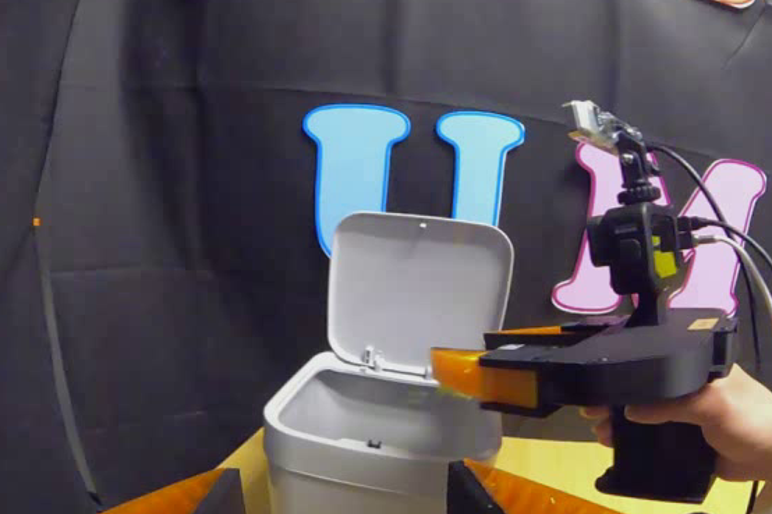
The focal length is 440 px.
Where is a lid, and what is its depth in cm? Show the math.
Location: (418, 266)
Edges: (329, 286), (507, 302)
Span in pixels = √((507 - 329)² + (302 - 286)²) = 179 px
Actual span ≈ 20.1 cm
Distance = focal length × actual span / span in pixels = 440 × 20.1 / 179 = 49.4 cm
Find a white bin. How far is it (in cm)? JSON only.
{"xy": [369, 433], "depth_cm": 55.7}
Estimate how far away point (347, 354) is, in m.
0.522
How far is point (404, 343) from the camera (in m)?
0.506
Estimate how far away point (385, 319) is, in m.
0.503
